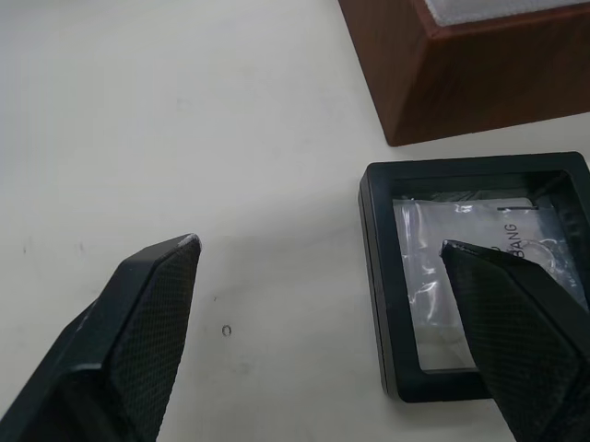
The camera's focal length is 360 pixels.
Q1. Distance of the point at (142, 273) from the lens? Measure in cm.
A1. around 6.9 cm

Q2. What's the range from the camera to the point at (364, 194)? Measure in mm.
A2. around 118 mm

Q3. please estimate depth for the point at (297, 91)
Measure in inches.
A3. around 5.8 in

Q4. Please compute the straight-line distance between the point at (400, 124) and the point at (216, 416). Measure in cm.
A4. around 11.0 cm

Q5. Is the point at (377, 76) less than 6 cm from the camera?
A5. no

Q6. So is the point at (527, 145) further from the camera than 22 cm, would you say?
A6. no

